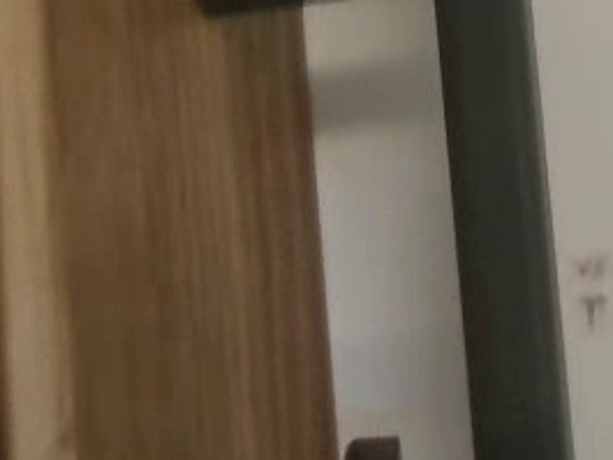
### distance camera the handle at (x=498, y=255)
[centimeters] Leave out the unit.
22.7

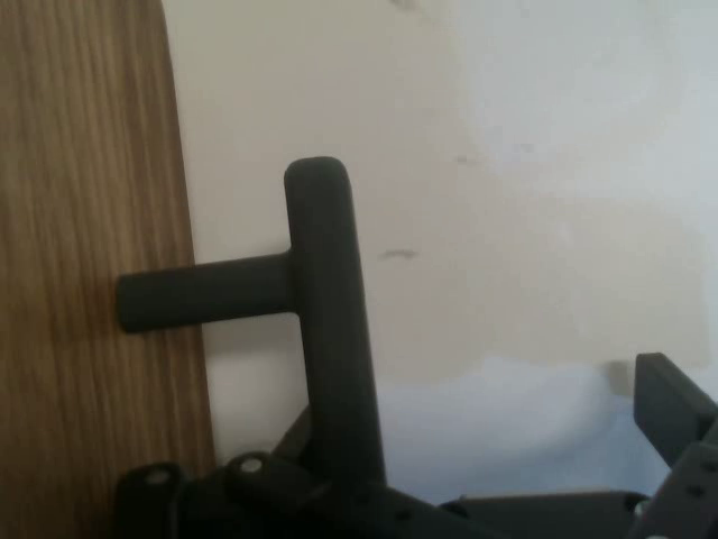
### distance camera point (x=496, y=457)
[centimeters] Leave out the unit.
21.4

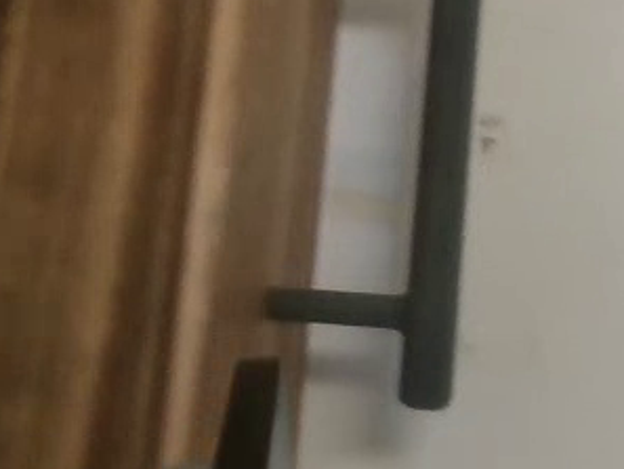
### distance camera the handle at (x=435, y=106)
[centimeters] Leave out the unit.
37.5

